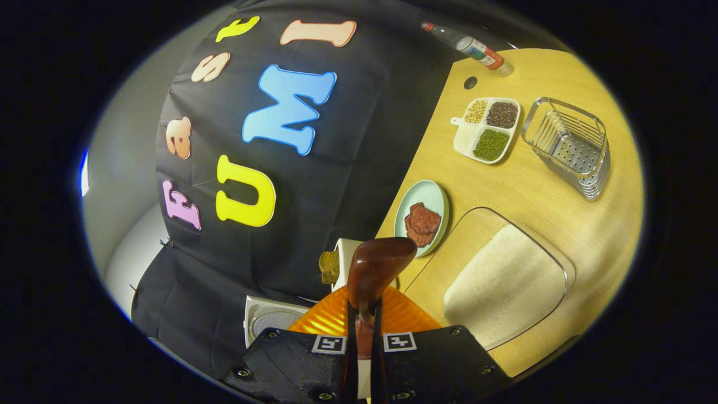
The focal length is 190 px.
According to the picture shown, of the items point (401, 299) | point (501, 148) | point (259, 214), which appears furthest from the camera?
point (259, 214)

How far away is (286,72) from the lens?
472mm

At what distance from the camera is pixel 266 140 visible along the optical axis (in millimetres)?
602

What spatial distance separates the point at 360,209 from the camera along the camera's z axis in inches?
28.85

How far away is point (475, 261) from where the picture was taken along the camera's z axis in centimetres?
27.0

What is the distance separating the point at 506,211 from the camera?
0.771 feet

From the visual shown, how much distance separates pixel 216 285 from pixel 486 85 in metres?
1.565

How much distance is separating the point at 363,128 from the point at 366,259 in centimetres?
59.6

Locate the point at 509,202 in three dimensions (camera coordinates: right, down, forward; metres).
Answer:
(0.243, 0.001, 0.231)

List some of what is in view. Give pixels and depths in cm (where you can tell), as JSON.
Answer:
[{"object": "dark brown wooden spoon", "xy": [376, 271], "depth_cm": 8.2}, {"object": "square wire chopstick holder", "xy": [569, 147]}]

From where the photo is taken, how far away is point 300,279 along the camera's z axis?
2.743ft

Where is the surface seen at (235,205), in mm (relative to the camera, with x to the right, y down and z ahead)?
(-550, 15, 705)

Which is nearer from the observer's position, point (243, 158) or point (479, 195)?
point (479, 195)

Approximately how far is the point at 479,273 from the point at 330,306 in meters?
0.276

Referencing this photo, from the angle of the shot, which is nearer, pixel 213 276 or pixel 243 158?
pixel 243 158

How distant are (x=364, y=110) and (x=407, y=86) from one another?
0.596 feet

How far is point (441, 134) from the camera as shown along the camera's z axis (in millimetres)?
471

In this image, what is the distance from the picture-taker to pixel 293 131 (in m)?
0.590
